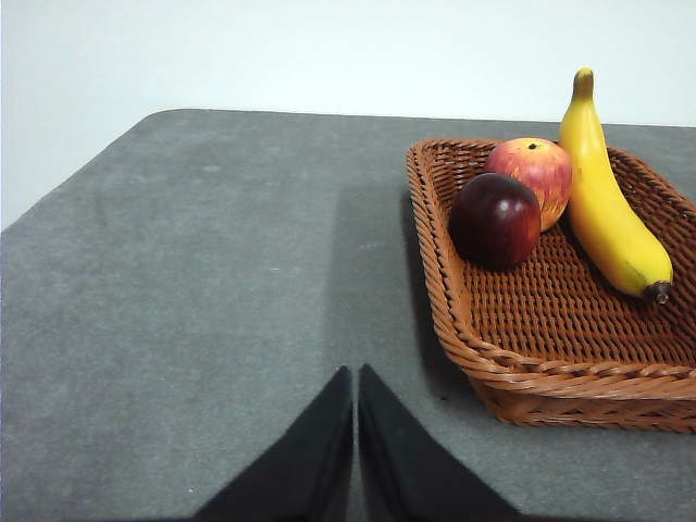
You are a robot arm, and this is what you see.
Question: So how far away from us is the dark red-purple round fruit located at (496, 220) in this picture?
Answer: 32.9 cm.

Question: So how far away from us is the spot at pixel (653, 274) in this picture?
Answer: 30.2 cm.

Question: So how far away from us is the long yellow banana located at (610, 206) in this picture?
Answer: 36.0 cm.

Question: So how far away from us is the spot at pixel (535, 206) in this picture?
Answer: 33.8 cm.

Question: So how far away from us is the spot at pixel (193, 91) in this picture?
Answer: 67.7 cm.

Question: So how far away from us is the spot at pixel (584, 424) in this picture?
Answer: 25.2 cm.

